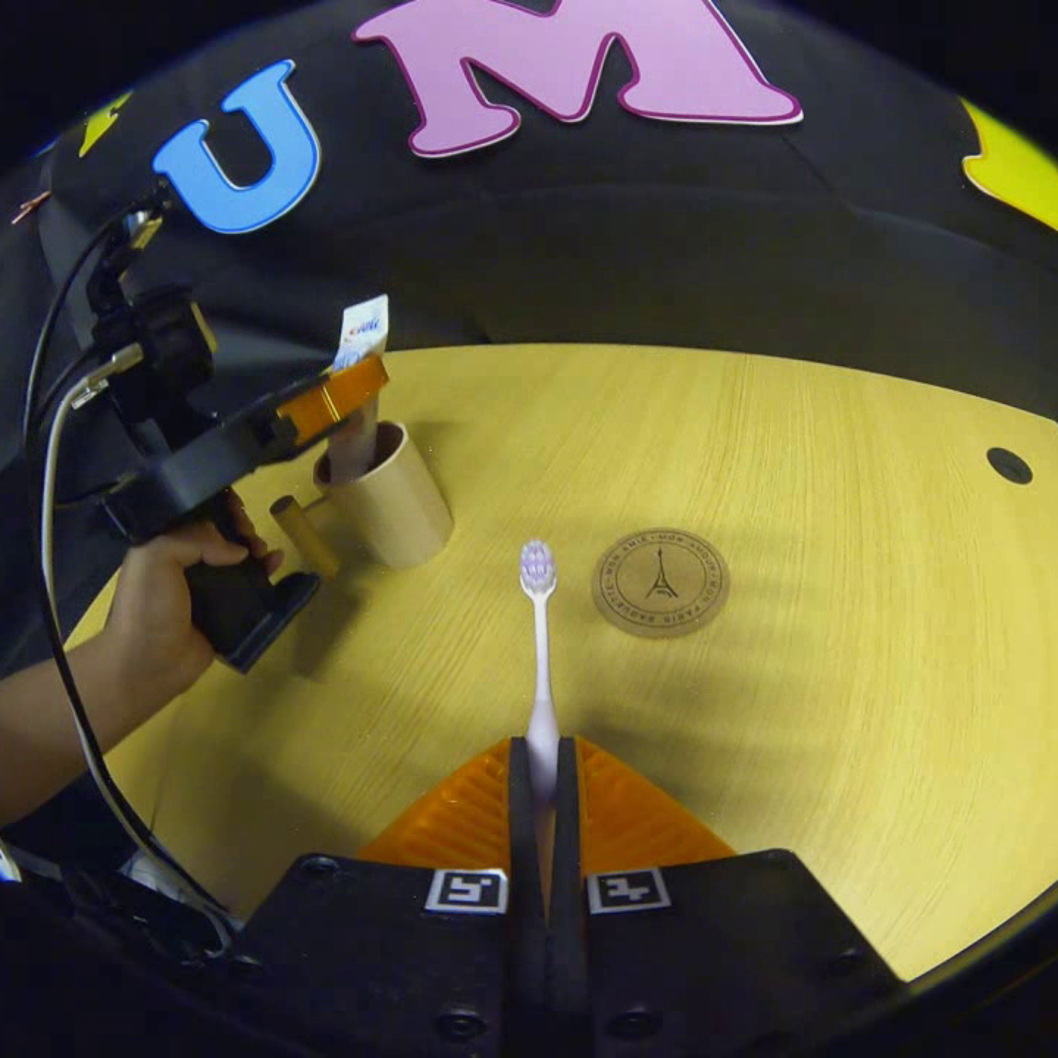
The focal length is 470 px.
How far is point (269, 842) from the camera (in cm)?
23.2
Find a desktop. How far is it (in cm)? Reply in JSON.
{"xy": [830, 588], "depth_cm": 26.6}
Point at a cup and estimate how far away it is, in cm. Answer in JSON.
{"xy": [387, 497], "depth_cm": 32.6}
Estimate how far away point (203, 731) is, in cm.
30.9
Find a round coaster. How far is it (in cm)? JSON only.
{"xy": [661, 582], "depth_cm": 30.8}
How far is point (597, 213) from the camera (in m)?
0.36
